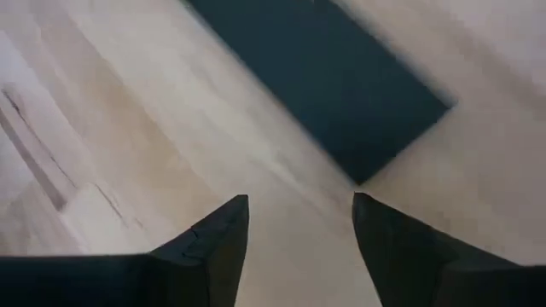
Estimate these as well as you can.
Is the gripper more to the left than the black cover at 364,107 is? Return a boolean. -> true
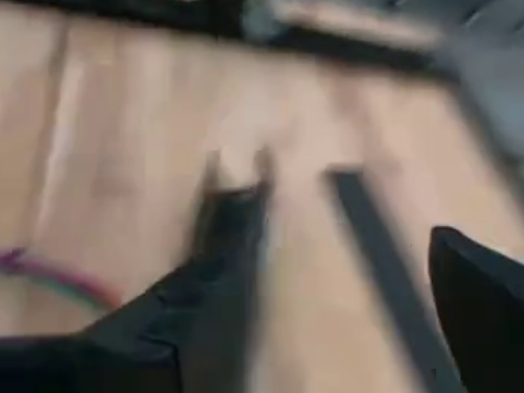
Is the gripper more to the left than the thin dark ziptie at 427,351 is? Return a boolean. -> true
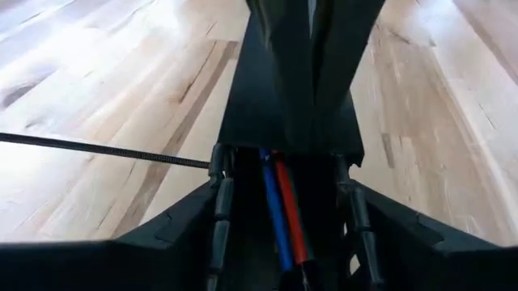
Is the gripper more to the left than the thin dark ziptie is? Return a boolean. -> false
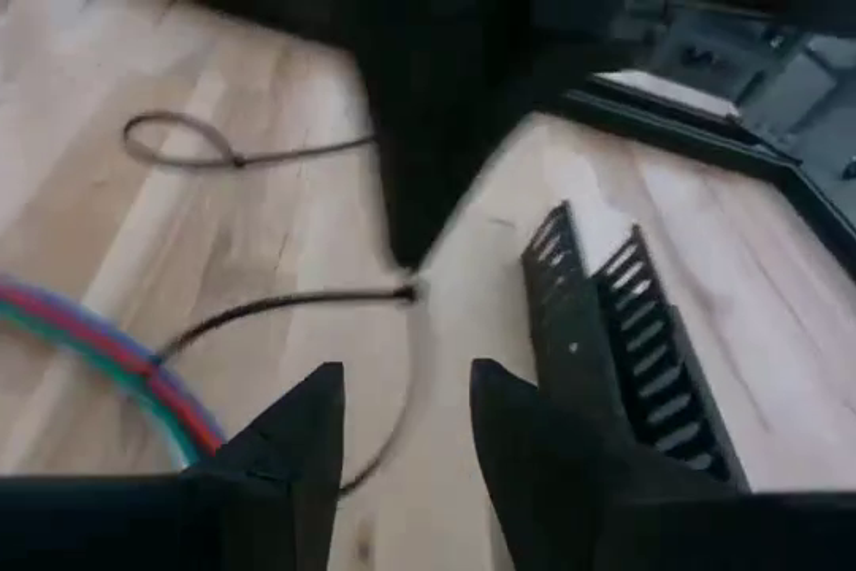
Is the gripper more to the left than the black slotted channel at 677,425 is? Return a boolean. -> true
